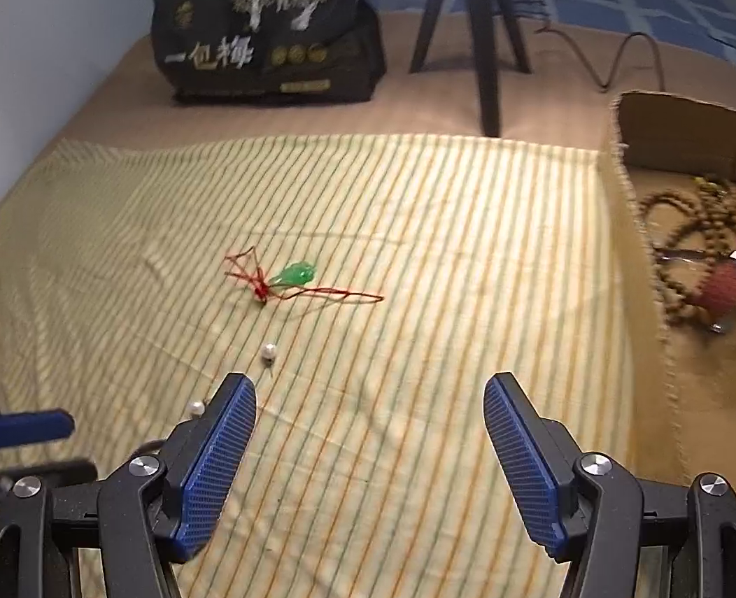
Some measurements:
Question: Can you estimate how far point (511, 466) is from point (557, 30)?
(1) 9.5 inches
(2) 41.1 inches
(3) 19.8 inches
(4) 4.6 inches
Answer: (3) 19.8 inches

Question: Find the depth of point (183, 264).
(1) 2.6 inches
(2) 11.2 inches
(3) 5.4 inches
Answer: (2) 11.2 inches

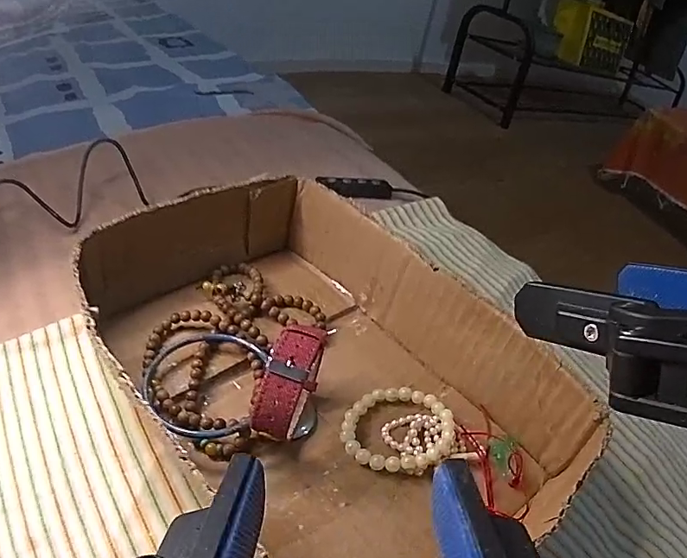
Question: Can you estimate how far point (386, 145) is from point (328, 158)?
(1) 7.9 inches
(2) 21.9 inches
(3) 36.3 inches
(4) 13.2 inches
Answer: (3) 36.3 inches

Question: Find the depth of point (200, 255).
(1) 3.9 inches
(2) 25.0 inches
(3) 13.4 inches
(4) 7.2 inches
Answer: (3) 13.4 inches

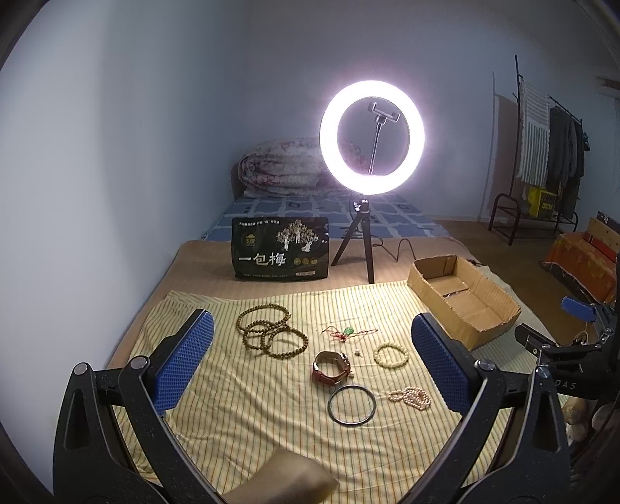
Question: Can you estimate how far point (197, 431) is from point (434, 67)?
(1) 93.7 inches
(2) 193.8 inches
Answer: (1) 93.7 inches

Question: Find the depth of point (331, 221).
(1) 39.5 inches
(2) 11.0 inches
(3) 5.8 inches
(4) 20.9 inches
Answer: (1) 39.5 inches

